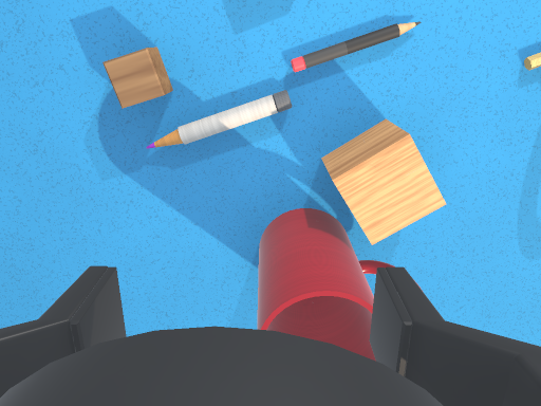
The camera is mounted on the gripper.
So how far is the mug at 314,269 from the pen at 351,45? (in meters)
I get 0.146 meters.
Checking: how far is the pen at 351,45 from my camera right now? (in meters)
Maybe 0.274 meters.
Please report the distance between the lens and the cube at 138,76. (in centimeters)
It's 26.0 centimeters away.
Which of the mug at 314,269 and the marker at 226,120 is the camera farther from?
It's the marker.
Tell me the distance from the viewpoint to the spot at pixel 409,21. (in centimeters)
Looks like 27.8 centimeters.
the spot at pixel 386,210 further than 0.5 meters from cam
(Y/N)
N.
